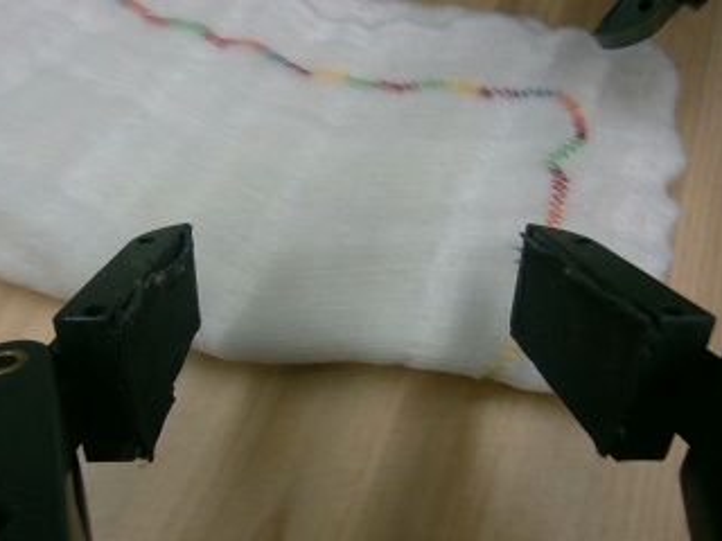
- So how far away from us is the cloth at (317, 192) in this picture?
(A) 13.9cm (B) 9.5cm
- A
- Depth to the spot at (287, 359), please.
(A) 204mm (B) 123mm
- B
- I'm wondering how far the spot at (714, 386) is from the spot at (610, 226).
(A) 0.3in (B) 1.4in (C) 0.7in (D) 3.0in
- D
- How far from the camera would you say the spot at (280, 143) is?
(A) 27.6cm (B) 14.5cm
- B
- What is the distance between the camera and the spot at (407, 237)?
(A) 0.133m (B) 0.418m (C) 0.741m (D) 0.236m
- A
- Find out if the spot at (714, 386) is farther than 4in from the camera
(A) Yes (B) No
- B
